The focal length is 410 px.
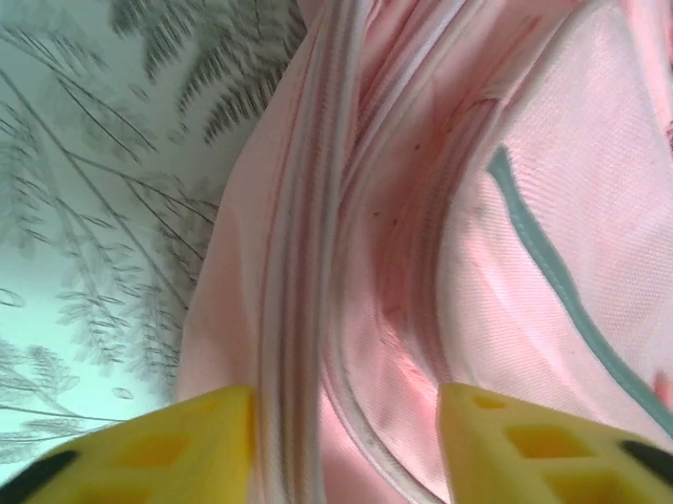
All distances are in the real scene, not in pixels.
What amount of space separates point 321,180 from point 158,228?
8.0 centimetres

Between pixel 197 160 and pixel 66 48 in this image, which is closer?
pixel 66 48

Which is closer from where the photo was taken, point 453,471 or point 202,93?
point 453,471

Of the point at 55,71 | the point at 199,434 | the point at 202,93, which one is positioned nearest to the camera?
the point at 199,434

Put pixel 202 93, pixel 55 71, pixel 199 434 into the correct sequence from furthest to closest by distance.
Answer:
1. pixel 202 93
2. pixel 55 71
3. pixel 199 434

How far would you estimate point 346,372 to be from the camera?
0.119 metres

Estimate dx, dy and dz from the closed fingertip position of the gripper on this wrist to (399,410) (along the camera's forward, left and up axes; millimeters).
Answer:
(36, -17, -16)

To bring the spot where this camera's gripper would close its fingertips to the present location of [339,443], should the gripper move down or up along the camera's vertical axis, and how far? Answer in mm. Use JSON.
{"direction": "down", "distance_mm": 23}

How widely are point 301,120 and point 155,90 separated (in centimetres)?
7.3

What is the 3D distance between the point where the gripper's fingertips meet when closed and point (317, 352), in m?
0.020

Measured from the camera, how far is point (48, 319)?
122 mm

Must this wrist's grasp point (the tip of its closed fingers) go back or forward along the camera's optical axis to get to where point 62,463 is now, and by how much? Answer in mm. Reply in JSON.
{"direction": "back", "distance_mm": 33}

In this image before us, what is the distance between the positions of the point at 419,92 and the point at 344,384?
87mm

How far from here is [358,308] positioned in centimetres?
12.0

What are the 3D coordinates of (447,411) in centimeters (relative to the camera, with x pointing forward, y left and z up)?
(8.7, -2.3, -3.4)

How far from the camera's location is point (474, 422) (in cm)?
7.2

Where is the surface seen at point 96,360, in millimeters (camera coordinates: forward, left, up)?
(132, 79, -35)

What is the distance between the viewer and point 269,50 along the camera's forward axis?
0.503 feet

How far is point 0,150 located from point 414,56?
11.6 cm

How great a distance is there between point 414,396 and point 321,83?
99mm

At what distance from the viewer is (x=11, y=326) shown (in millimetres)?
117

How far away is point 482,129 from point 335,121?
60mm

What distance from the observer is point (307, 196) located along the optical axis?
0.083 meters

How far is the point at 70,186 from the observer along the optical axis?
12.1 cm

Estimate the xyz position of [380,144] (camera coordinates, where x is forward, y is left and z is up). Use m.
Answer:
(0.112, -0.011, 0.030)

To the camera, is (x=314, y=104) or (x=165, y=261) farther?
(x=165, y=261)

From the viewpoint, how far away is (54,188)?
11.8 cm
